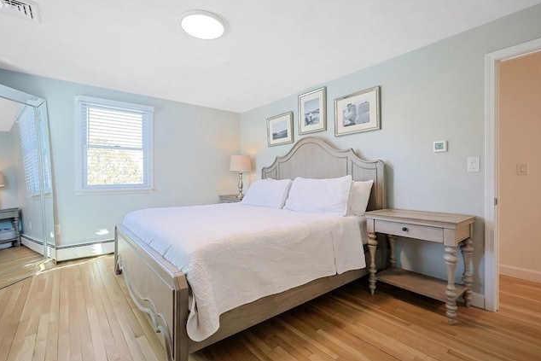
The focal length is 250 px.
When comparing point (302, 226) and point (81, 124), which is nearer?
point (302, 226)

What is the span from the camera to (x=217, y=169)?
455cm

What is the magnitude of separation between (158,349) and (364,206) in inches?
80.5

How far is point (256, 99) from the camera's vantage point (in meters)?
4.02

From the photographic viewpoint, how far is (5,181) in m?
2.61

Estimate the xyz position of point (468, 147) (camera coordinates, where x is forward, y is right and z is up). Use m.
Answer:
(2.12, 1.66, 0.28)

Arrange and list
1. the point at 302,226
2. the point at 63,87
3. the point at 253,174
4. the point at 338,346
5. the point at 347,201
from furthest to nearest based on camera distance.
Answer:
the point at 253,174, the point at 63,87, the point at 347,201, the point at 302,226, the point at 338,346

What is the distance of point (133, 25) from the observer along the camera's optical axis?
204cm

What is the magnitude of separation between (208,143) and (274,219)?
2.73m

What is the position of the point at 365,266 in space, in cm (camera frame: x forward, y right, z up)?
(230, 87, -78)

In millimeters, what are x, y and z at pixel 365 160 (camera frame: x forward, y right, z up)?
(2752, 1034, 213)

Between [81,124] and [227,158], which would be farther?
[227,158]

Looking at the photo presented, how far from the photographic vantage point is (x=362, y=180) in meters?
2.76

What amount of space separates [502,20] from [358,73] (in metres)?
1.22

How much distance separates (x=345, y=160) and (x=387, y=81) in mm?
931

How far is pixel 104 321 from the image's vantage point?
6.15 feet

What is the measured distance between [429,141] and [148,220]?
264 cm

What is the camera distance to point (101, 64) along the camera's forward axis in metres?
2.74

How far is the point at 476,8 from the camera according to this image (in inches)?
72.8

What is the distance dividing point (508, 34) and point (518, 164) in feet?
4.75

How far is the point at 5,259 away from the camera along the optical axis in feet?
8.61

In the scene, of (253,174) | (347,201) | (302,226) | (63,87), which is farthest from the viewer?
(253,174)

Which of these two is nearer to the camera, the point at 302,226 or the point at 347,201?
the point at 302,226
